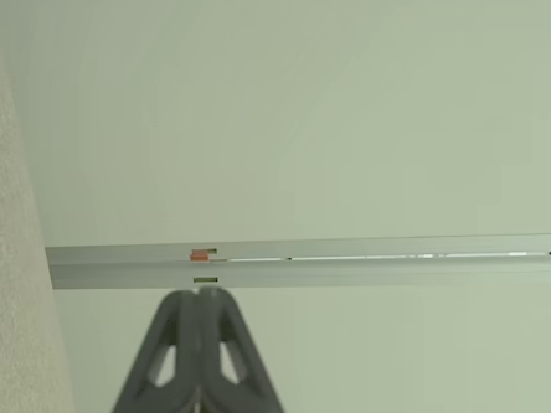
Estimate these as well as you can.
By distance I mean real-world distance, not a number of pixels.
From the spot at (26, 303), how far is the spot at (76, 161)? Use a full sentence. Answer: The spot at (26, 303) and the spot at (76, 161) sit about 393 millimeters from each other.
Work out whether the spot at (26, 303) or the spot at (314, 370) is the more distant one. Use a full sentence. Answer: Of the spot at (26, 303) and the spot at (314, 370), the more remote from the camera is the spot at (314, 370).
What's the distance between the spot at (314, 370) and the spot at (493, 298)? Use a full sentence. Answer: The spot at (314, 370) and the spot at (493, 298) are 261 millimeters apart.
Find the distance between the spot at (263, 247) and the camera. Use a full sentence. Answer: The distance between the camera and the spot at (263, 247) comes out to 816 millimeters.
